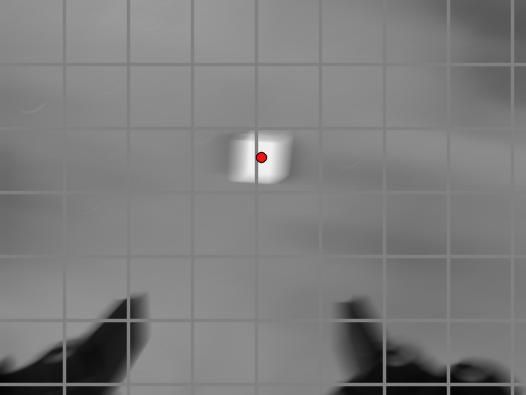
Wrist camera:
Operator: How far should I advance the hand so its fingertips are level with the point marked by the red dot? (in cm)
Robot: Approx. 24.0 centimeters
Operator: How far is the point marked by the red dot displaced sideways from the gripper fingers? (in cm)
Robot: Right: 0.6 centimeters
